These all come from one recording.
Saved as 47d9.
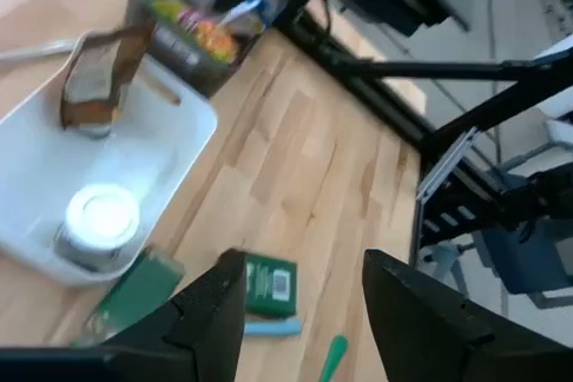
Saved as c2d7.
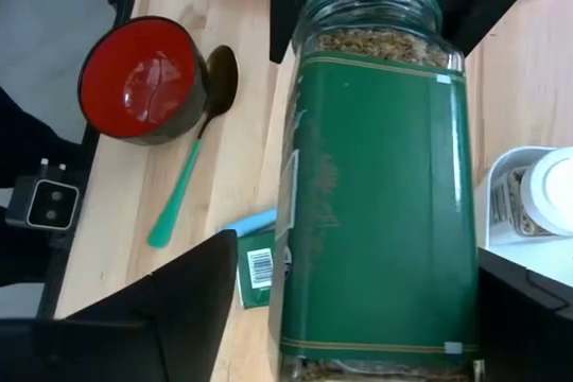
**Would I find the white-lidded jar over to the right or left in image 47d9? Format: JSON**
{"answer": "left"}

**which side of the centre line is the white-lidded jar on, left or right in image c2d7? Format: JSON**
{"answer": "right"}

